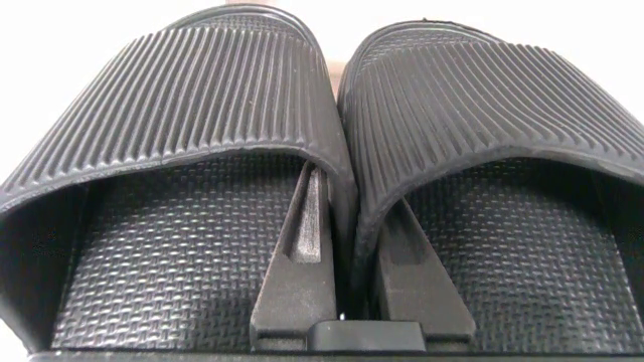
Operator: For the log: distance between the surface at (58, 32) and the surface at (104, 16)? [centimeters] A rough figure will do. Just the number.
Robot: 5
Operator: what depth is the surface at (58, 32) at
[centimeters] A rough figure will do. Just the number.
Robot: 27
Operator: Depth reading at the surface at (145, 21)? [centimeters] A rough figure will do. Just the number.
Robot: 27
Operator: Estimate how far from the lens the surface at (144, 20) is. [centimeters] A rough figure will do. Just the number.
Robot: 27
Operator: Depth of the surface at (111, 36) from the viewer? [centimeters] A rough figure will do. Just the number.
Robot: 28
